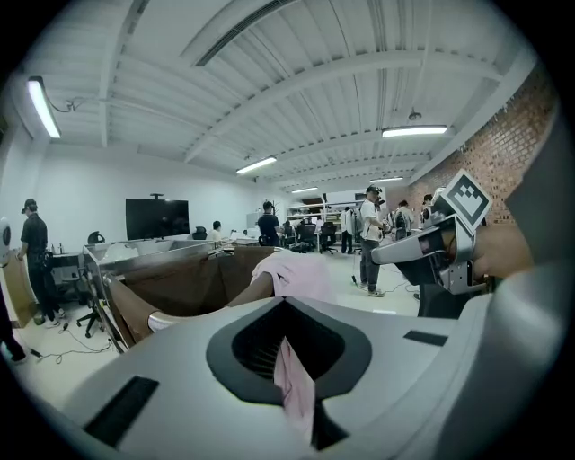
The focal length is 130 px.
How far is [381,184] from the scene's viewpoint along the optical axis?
4.406 m

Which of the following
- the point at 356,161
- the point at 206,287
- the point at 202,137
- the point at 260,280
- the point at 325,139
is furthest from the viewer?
the point at 356,161

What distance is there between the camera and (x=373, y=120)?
5.911 feet

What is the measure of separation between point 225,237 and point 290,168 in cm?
295.2

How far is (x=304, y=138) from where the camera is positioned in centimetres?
255.5

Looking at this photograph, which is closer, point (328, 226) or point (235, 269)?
point (235, 269)

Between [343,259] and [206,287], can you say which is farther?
[343,259]

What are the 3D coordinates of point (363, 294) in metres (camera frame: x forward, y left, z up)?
(1.811, -1.228, -1.050)

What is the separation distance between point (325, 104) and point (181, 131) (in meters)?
2.474

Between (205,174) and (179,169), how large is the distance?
69.5 centimetres

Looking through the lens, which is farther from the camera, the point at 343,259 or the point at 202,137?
the point at 343,259

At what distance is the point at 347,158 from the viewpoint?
3.487 meters

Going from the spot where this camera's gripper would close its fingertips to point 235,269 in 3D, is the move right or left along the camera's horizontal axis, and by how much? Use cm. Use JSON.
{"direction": "left", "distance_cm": 19.8}

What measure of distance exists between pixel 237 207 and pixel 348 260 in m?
3.646

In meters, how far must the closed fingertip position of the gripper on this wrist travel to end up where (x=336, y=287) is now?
2.416

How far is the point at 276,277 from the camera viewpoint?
0.235 metres

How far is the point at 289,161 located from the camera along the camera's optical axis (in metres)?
3.661

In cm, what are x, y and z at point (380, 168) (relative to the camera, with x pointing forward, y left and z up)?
(394.3, -334.9, 204.5)

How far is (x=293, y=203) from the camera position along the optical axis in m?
5.326

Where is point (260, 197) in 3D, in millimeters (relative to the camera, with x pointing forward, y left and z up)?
(4766, 842, 1070)

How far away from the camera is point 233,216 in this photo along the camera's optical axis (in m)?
3.936

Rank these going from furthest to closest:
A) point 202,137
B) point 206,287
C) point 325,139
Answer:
point 325,139 > point 202,137 > point 206,287

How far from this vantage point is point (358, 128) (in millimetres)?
2076

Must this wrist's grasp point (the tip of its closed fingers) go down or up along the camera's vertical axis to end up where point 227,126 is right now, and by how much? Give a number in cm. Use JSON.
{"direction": "up", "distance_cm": 161.2}

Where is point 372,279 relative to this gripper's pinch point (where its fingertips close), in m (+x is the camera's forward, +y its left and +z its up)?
(1.682, -1.340, -0.761)

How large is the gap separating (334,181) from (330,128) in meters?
2.791

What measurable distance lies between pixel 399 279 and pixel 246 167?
4.001 meters
